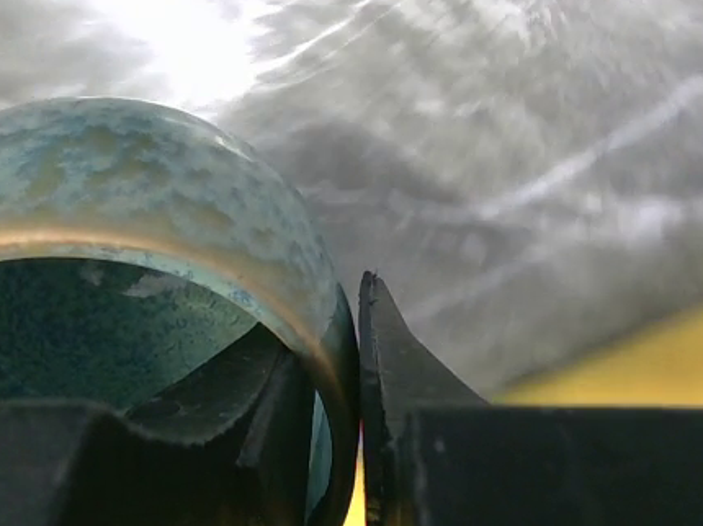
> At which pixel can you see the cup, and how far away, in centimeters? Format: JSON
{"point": [103, 196], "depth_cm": 9.4}
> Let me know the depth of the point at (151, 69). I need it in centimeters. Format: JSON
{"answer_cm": 21.7}
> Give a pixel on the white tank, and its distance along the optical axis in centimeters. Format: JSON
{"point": null, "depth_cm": null}
